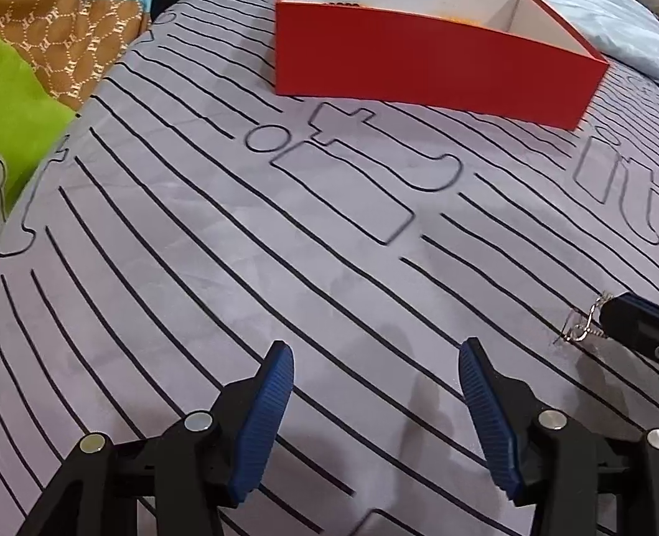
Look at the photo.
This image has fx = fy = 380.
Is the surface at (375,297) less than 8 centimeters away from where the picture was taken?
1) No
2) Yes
1)
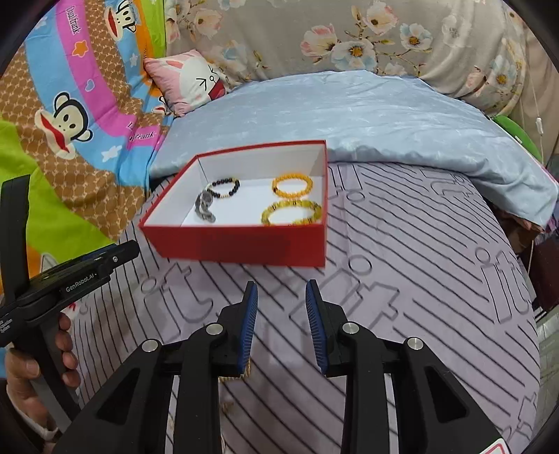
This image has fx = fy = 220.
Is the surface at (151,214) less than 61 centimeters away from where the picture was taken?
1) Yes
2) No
1)
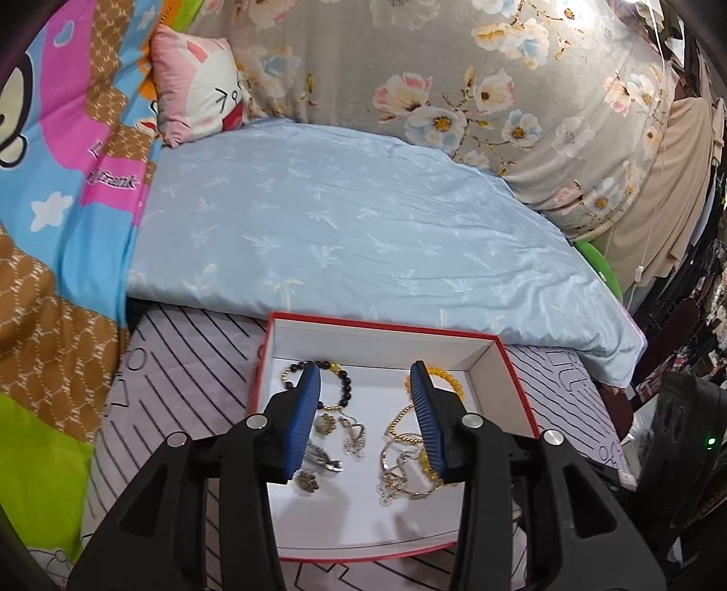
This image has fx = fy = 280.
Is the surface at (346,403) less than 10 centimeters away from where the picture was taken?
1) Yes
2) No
2)
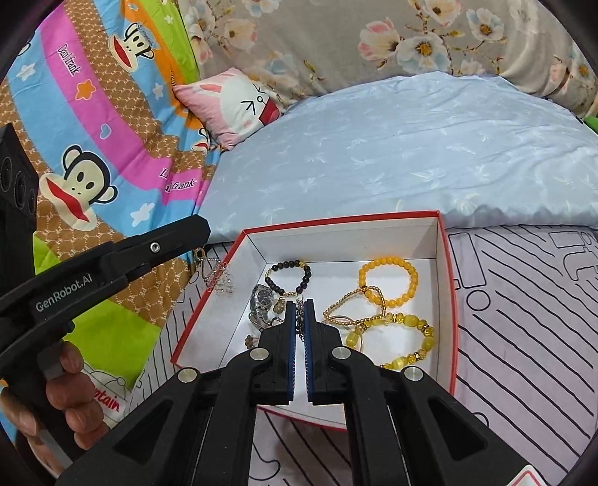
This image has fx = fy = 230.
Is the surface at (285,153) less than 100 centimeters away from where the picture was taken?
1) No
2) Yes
2)
